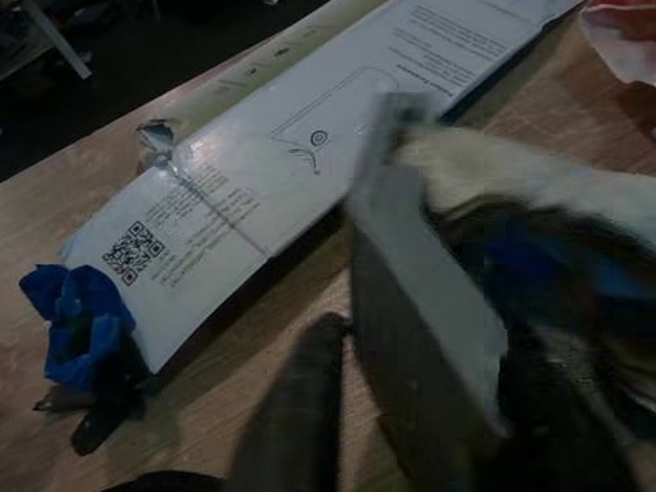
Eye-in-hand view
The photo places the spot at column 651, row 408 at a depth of 105 mm.
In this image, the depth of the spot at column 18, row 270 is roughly 253 mm.
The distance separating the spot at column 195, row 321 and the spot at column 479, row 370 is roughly 106 mm.
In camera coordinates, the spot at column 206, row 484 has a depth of 138 mm.
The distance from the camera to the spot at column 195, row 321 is 161 mm.
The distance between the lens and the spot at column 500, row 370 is 74 mm.
